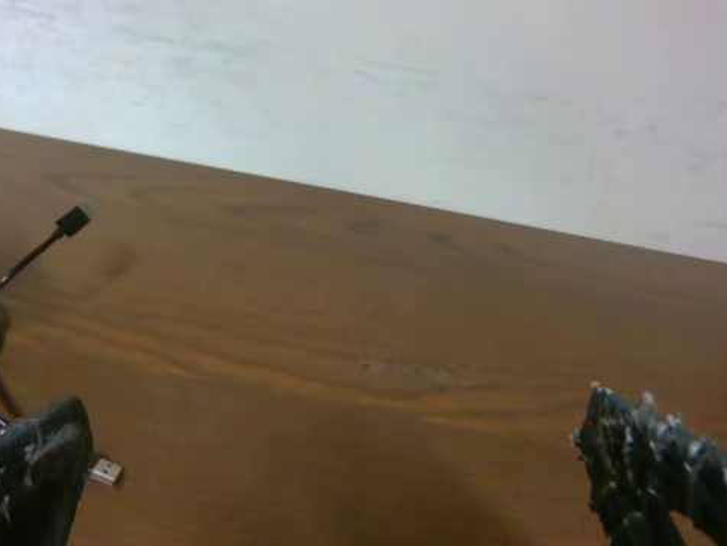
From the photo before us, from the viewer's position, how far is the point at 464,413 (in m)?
0.329

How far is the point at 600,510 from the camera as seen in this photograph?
3.50 inches

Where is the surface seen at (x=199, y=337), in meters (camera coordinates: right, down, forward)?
(-0.116, 0.045, 0.339)

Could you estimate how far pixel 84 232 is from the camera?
0.417m

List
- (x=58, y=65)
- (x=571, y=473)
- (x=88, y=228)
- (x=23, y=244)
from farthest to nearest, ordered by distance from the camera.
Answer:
1. (x=58, y=65)
2. (x=88, y=228)
3. (x=23, y=244)
4. (x=571, y=473)

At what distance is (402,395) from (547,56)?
38.3 centimetres

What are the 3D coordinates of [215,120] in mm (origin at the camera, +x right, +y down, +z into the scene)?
(-170, -175, 552)

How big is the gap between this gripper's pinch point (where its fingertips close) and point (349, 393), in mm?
233

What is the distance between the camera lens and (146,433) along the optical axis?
0.267 meters

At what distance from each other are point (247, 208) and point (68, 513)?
445 millimetres

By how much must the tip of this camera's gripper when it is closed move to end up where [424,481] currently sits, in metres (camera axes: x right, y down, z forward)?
(0.042, 0.083, 0.185)

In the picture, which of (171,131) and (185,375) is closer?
(185,375)

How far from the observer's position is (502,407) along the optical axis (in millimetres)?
342

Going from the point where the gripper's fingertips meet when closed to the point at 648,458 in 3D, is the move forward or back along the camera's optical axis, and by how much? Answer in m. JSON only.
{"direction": "back", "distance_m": 0.019}

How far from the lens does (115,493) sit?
23.5 cm

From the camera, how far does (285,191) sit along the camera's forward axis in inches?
22.09

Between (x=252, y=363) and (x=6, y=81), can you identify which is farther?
(x=6, y=81)

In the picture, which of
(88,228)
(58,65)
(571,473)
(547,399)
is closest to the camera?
(571,473)

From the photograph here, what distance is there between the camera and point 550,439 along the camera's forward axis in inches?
12.81

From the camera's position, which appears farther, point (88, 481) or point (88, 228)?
point (88, 228)

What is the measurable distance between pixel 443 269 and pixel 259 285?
180mm

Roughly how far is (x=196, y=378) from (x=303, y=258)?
0.171 meters

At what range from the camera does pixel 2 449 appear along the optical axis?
7.2cm

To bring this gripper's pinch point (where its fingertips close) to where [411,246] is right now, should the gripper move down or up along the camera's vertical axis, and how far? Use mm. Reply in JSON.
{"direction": "up", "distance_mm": 61}

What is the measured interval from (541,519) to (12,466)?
274 mm

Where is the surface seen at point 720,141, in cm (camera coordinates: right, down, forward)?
(37.6, -13.9, 54.6)

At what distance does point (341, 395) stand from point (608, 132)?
0.422 metres
